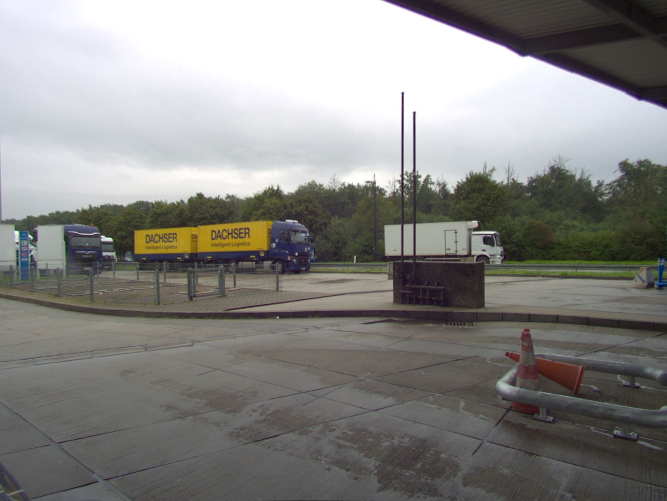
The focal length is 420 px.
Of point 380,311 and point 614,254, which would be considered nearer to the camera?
point 380,311

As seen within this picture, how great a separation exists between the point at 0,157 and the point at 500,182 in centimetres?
4387

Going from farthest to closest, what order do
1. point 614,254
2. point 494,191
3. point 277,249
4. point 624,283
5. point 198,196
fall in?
point 198,196 > point 494,191 > point 614,254 > point 277,249 > point 624,283

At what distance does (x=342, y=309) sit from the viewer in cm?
974

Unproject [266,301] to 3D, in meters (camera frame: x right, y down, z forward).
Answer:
(-1.92, 1.40, 11.79)

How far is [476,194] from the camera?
44.1m

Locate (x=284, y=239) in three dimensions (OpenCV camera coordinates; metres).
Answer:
(-3.56, -0.76, 30.26)

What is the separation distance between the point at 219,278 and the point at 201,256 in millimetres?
24004

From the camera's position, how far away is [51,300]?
1270 cm

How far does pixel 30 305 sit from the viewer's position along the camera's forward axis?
12903mm

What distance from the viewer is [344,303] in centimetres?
1118

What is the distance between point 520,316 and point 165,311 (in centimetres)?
817

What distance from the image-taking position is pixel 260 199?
54.4 m

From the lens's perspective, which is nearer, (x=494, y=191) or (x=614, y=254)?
(x=614, y=254)

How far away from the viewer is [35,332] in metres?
8.01

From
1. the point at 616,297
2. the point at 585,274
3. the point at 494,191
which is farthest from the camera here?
the point at 494,191

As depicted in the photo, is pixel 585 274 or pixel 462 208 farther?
pixel 462 208

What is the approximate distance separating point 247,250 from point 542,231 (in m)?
28.6

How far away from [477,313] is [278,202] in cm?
4930

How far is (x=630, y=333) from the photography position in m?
7.59

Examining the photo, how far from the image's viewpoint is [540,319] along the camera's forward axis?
879 centimetres

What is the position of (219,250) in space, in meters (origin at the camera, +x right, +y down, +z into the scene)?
(-9.47, 0.02, 33.98)

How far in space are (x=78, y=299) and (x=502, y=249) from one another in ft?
105
